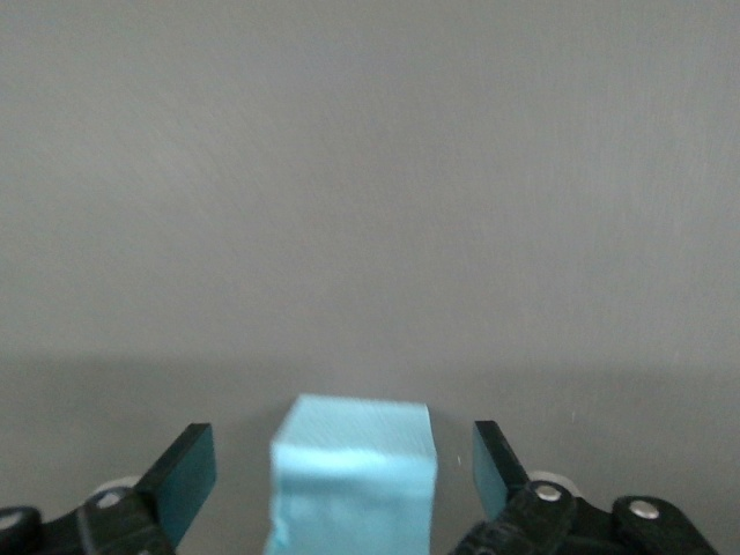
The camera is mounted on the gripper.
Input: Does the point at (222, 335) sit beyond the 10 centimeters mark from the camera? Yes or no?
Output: yes
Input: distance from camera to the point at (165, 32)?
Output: around 20.9 centimeters
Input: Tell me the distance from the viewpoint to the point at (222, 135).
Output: around 20.9 centimeters
